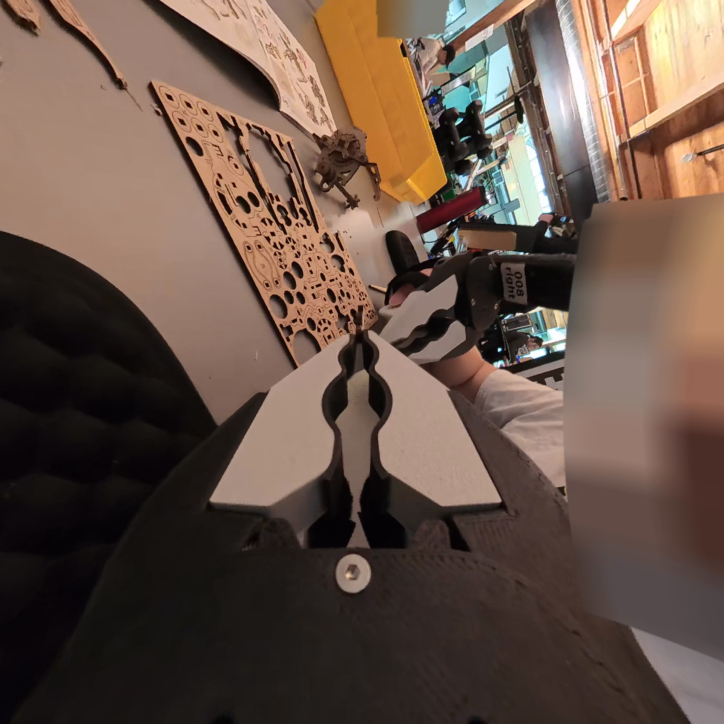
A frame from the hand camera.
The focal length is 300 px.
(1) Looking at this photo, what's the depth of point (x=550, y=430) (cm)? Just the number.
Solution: 40
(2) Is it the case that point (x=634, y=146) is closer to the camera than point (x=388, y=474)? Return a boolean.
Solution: false
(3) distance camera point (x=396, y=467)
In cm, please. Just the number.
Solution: 7
